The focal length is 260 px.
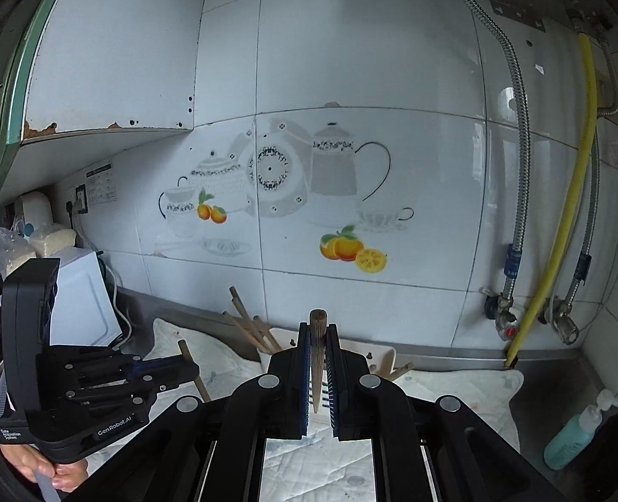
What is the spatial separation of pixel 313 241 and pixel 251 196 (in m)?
0.12

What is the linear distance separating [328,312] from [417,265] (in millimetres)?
162

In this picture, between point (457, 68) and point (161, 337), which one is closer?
point (457, 68)

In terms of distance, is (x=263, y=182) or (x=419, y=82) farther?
(x=263, y=182)

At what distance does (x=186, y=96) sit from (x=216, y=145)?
11.1 centimetres

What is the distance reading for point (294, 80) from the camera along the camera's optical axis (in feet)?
1.04

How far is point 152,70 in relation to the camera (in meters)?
0.27

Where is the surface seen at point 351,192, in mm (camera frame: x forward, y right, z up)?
(349, 57, 80)

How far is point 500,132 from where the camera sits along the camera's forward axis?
0.839ft

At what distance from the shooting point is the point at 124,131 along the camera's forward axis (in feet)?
0.88

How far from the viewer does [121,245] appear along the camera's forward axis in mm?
544

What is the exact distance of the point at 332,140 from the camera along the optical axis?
334 millimetres

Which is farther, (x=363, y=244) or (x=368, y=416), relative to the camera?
(x=363, y=244)

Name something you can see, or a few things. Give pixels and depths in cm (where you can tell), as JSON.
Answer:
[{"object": "white appliance", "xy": [81, 304]}, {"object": "holder", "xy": [383, 354], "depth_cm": 35.4}]

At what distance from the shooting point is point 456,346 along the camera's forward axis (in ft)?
1.21

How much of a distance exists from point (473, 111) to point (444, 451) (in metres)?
0.37

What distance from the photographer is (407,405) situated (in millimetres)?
64

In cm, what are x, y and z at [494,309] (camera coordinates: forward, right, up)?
(31.6, 28.0, -8.5)
